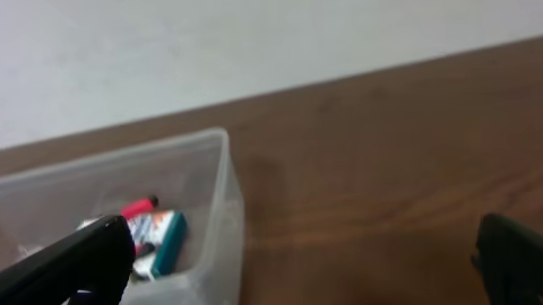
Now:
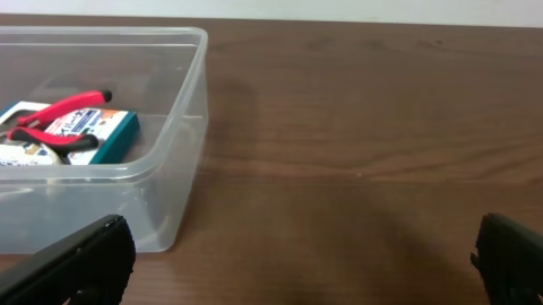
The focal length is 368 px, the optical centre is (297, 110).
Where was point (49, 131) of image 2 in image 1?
hidden
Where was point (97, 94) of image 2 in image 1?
[146, 202]
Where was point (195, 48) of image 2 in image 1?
[219, 146]
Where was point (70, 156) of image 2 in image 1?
[135, 265]
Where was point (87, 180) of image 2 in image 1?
[155, 292]
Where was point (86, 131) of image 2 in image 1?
[143, 239]
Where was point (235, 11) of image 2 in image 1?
[248, 90]
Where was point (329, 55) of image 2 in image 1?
[340, 114]
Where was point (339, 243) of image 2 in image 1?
[381, 299]
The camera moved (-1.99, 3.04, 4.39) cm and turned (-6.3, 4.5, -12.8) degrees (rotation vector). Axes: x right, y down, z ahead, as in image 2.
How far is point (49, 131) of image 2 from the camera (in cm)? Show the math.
In image 1: hidden, so can't triangulate
Estimated depth ≈ 33.5 cm
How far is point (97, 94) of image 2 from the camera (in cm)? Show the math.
In image 1: (146, 202)
Lens distortion: small
Without the rotation = (146, 202) rotated by (6.3, -4.5, 12.8) degrees = (101, 124)
Parallax in y = 124 - 94 = 30 px
Pixels from centre = 124 - 110 = 14 px
Depth = (focal length * move down - pixels from centre * move ahead) / parallax = (368 * 3.04 - 14 * 4.39) / 30 = (1118.72 - 61.46) / 30 = 1057.26 / 30 = 35.2 cm
